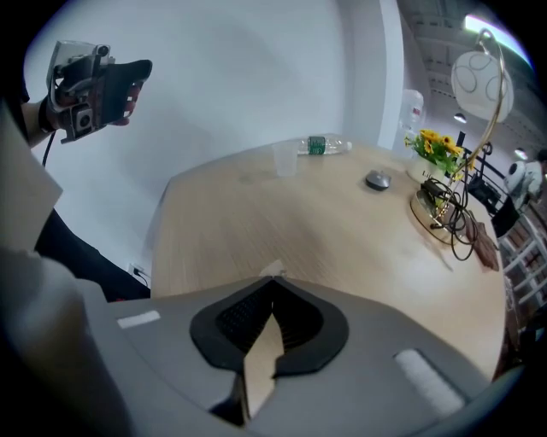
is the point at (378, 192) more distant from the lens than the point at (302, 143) no
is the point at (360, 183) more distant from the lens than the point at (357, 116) no
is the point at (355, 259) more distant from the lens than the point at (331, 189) no
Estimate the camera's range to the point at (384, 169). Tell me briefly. Along the camera's viewing axis, the point at (384, 169) is 33.3 centimeters out.
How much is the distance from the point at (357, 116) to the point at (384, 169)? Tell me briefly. A string stretched from the point at (357, 116) to the point at (384, 169) would measure 80.3 centimeters.
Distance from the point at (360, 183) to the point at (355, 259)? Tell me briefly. The 3D distance between the point at (355, 259) and the point at (360, 183) comes to 21.4 centimeters.
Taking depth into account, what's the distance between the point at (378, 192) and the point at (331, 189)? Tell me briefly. Measured point to point, the point at (378, 192) and the point at (331, 189) are 11.7 centimeters apart.
